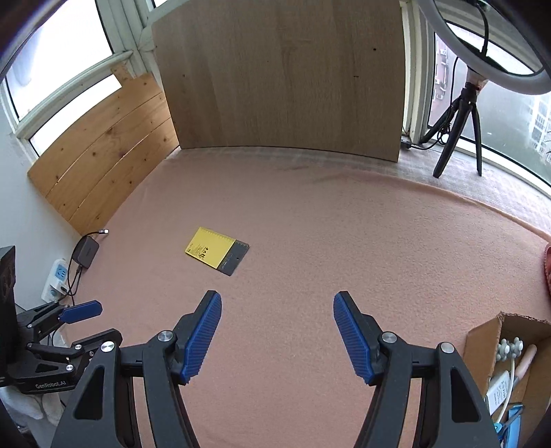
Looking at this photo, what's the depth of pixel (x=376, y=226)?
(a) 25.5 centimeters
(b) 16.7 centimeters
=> (a)
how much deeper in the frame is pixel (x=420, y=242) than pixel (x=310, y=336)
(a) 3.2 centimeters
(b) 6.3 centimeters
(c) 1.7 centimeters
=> (a)
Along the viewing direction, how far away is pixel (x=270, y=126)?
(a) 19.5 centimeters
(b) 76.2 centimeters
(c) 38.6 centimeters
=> (c)
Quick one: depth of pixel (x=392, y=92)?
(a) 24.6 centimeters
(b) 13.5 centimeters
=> (a)
